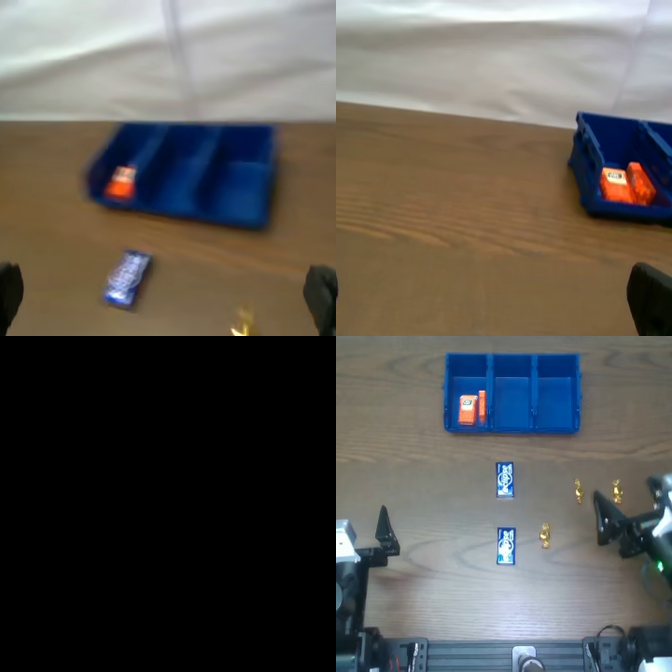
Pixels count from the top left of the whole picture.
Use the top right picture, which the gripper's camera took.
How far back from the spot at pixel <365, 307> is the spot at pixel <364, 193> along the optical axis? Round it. 0.12 m
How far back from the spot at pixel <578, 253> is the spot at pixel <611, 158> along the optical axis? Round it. 0.18 m
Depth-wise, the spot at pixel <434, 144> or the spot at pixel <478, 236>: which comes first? the spot at pixel <478, 236>
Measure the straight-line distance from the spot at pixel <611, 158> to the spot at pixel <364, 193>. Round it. 0.38 m
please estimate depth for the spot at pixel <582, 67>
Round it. 0.56 m
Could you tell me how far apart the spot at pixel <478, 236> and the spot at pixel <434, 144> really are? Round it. 0.22 m
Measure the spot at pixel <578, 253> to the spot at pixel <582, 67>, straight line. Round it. 0.36 m
